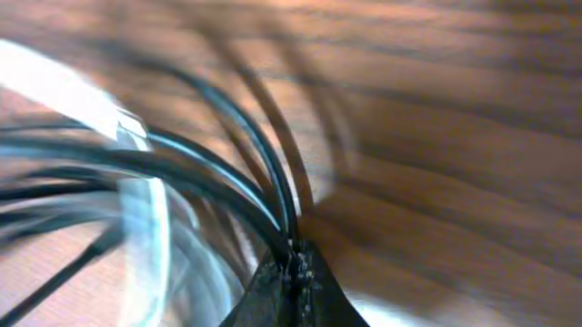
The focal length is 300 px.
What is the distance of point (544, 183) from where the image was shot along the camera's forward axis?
73mm

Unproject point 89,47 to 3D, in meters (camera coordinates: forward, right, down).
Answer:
(0.123, -0.084, -0.048)

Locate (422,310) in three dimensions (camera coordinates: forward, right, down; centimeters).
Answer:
(8.6, 3.9, 4.3)

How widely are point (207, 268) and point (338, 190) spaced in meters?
0.061

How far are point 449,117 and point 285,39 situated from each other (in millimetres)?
53

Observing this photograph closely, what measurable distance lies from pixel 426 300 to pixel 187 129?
96 mm

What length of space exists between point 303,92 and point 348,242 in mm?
49

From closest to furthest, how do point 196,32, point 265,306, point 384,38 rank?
point 265,306 < point 384,38 < point 196,32

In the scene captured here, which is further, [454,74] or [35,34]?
[35,34]

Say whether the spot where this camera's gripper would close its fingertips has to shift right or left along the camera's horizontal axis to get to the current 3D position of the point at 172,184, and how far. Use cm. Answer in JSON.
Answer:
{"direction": "left", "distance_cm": 4.5}

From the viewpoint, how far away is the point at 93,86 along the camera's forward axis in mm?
124

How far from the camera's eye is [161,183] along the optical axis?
4.55 inches

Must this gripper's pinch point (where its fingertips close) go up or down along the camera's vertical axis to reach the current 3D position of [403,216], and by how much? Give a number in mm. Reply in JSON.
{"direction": "up", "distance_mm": 19}

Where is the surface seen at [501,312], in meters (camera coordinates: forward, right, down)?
(0.078, 0.057, 0.041)

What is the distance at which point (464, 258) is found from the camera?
0.264 feet

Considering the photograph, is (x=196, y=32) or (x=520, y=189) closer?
(x=520, y=189)

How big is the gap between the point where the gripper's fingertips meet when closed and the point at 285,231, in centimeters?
1.2

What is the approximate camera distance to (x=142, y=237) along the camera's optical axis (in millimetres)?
124

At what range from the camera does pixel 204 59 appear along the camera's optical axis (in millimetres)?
104

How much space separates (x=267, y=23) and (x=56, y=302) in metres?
0.172

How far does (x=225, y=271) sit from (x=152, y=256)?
0.115 feet

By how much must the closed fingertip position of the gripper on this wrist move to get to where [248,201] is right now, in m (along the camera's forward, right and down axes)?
(0.008, -0.014, -0.021)

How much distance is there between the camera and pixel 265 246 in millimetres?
104

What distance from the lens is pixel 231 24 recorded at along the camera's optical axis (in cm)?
9.9

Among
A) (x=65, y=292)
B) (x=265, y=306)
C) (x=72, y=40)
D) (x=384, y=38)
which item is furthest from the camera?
(x=65, y=292)

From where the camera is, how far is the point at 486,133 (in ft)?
0.249
